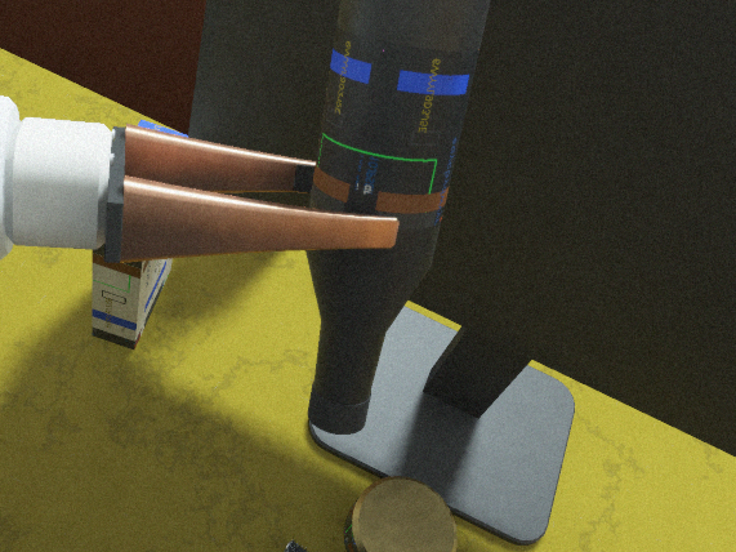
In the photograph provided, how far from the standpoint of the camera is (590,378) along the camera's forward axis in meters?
0.635

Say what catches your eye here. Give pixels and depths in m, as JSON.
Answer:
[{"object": "bottle", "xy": [389, 143], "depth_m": 0.333}, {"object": "monitor", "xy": [609, 208], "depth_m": 0.510}, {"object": "can", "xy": [400, 534], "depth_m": 0.639}]

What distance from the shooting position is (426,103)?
329 millimetres

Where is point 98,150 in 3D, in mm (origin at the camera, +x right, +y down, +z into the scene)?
(-105, -49, 314)

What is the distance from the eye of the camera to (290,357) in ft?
2.426

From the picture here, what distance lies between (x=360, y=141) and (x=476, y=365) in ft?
1.271

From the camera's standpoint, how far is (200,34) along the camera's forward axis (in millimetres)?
1186

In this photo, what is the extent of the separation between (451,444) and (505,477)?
0.174ft

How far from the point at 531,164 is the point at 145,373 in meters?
0.374

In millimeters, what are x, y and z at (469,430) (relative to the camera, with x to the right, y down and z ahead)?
(89, 135, 737)

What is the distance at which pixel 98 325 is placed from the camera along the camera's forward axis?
680mm

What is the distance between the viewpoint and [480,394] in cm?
71.7

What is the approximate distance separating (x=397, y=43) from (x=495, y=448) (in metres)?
0.490

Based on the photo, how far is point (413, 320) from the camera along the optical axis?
0.787 metres

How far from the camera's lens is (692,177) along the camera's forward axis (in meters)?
0.475
